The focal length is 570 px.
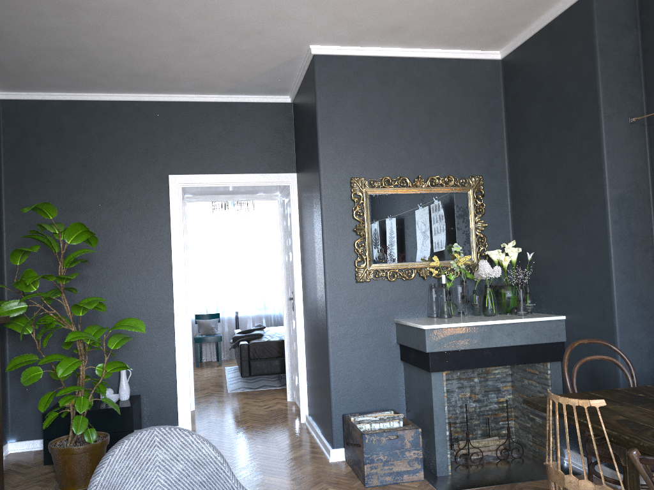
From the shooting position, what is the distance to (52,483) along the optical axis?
3.86 m

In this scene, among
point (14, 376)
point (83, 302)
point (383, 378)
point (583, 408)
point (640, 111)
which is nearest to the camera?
point (583, 408)

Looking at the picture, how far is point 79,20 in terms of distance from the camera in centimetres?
357

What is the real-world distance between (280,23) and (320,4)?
0.35m

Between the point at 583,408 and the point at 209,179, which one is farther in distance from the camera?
the point at 209,179

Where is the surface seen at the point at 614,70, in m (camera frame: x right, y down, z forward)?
(1.72, -1.10, 3.38)

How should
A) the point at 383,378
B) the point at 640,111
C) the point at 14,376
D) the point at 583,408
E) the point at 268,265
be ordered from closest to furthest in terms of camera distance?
the point at 583,408 → the point at 640,111 → the point at 383,378 → the point at 14,376 → the point at 268,265

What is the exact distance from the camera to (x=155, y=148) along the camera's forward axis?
16.4 feet

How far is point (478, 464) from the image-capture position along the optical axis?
12.5ft

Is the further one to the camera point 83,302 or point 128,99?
point 128,99

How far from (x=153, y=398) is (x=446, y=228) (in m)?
2.88

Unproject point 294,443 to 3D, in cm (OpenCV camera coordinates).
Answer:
(-26, 151, 451)

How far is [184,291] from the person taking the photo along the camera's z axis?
4.98 metres

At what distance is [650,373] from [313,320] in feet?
7.85

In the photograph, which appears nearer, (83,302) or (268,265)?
(83,302)

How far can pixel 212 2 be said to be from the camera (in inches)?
134

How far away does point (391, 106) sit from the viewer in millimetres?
4256

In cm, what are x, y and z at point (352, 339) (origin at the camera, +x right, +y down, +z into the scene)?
(19, 62, 411)

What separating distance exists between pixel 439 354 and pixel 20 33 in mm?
3428

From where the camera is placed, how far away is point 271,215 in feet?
32.0

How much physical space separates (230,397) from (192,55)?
382 centimetres

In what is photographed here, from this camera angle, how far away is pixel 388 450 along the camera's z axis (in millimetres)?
3518

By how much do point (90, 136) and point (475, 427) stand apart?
3.97 m
